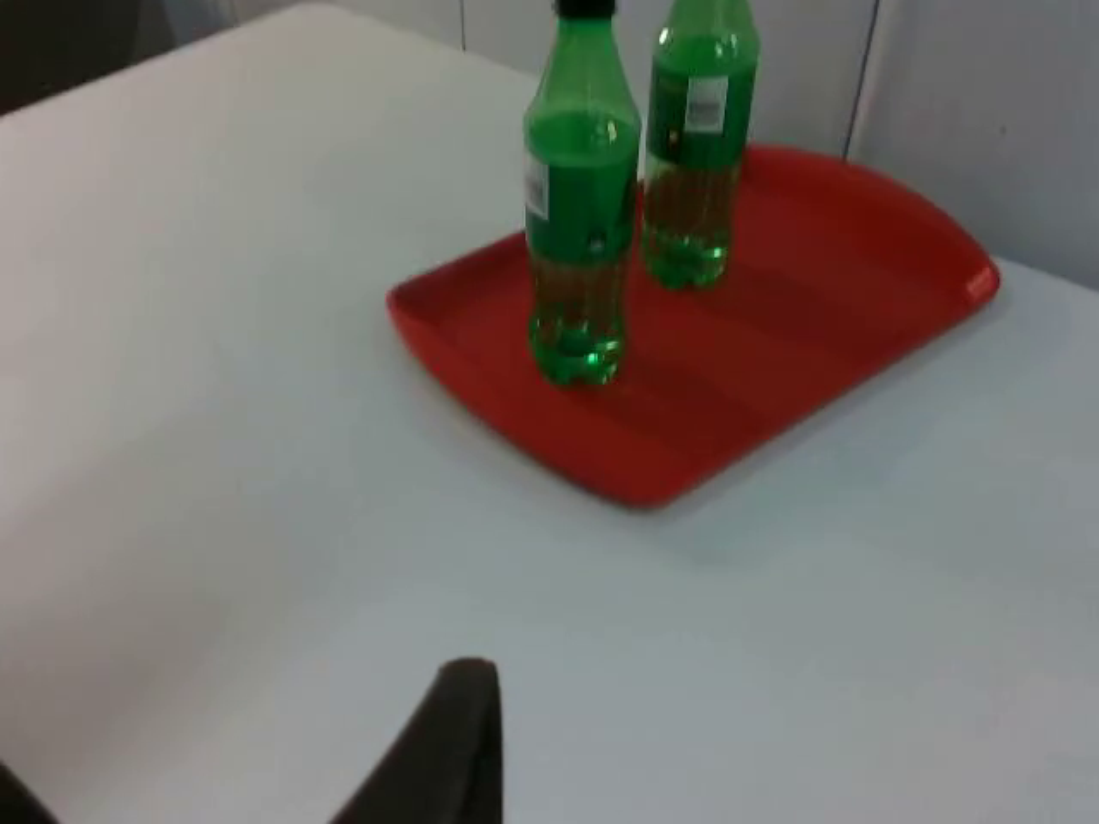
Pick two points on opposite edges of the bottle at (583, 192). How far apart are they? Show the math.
Physical size ≈ 5.9 cm
Edge pixels: (526, 192), (636, 192)
Size in the image = 636 - 526 = 110 px
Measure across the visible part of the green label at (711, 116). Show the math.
Physical size ≈ 6.0 cm
Edge pixels: (649, 116), (749, 116)
Size in the image = 749 - 649 = 100 px
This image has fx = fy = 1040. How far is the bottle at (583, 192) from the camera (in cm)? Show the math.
Distance = focal length × physical size / size in the image = 1040 × 5.9 / 110 = 55.8 cm
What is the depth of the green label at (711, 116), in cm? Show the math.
Distance = focal length × physical size / size in the image = 1040 × 6.0 / 100 = 62.4 cm
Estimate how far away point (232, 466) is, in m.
0.597
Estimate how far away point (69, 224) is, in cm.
78.7
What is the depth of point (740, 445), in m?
0.600
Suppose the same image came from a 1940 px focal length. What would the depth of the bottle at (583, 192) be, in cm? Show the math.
Distance = focal length × physical size / size in the image = 1940 × 5.9 / 110 = 104.1 cm
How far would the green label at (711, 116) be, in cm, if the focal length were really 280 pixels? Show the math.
Distance = focal length × physical size / size in the image = 280 × 6.0 / 100 = 16.8 cm
